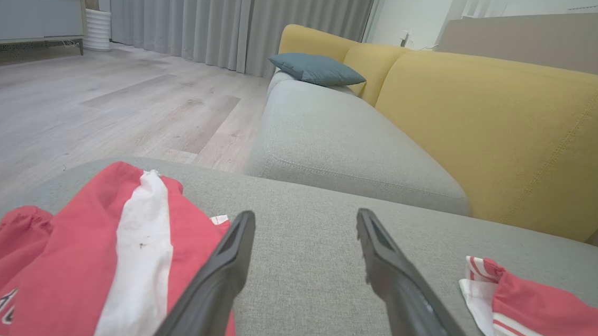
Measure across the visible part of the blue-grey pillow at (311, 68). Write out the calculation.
True span ≈ 63.4 cm
Opposite edges: (269, 60), (365, 79)
Span in the image = √((365 − 269)² + (79 − 60)²) = 98 px
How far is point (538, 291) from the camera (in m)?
0.23
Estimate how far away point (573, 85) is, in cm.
52.2
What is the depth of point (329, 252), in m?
0.27
